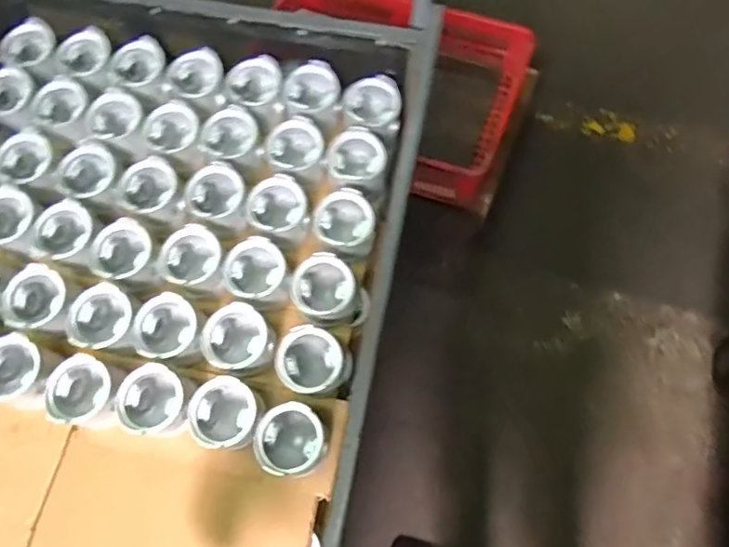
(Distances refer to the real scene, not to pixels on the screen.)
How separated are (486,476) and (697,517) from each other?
0.452 metres

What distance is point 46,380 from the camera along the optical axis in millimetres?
719

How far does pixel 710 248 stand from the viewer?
122.5 cm

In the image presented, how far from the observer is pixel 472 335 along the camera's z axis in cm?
134.8

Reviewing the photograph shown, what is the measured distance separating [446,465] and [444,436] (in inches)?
2.40

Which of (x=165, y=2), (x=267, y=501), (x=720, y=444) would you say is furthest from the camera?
(x=720, y=444)

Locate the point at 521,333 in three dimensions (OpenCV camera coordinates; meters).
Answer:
(0.393, 0.150, 1.334)

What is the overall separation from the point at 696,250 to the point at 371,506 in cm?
94.9

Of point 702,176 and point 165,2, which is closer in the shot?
point 165,2

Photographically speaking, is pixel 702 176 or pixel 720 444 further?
pixel 702 176

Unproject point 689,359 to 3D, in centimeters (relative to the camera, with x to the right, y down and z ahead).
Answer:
(75.6, 20.0, 123.0)

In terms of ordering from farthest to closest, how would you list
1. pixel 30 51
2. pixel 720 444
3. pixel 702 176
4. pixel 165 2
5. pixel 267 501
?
pixel 702 176
pixel 720 444
pixel 30 51
pixel 165 2
pixel 267 501

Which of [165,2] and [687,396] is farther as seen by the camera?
[687,396]

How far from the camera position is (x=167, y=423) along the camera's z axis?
677 mm

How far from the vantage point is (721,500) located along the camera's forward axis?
3.694 feet

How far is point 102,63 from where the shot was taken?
2.814 feet

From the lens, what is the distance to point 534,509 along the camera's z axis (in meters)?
1.149

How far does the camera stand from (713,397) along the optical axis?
1185 millimetres

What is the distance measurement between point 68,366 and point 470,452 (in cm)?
83.2

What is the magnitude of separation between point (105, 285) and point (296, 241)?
267mm

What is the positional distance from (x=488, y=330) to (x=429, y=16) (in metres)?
0.815

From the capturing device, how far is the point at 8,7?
0.898 m

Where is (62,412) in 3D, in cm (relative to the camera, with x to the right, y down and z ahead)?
(-38.9, 18.0, 69.7)
